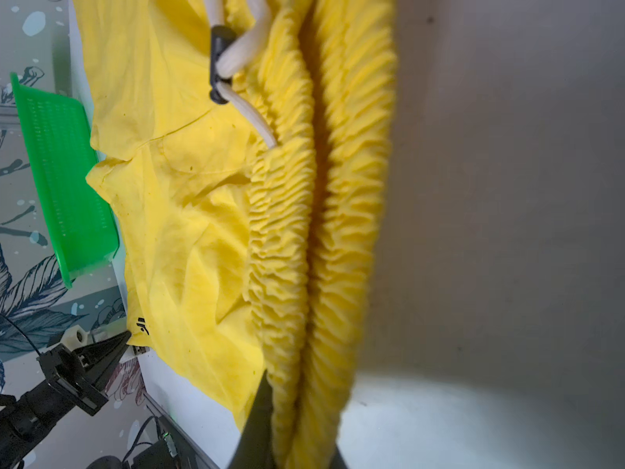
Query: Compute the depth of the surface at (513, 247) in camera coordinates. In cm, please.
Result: The surface at (513, 247) sits about 7.5 cm away.
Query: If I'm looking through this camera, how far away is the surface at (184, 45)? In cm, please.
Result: I'd say 12.3 cm.
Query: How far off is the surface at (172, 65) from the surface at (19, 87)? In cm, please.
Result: They're about 53.6 cm apart.
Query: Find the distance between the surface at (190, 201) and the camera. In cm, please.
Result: 17.0 cm or so.
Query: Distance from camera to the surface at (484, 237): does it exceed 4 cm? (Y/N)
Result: Y
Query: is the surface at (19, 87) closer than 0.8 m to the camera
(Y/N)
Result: Y
